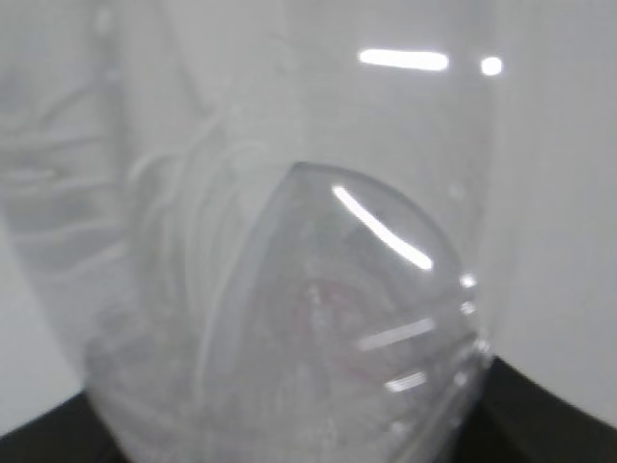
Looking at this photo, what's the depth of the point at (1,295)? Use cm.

32.8 cm

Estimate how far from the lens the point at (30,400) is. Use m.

0.323 m

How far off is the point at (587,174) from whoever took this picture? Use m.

0.298 m

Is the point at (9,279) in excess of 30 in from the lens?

No

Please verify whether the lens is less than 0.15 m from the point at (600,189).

No

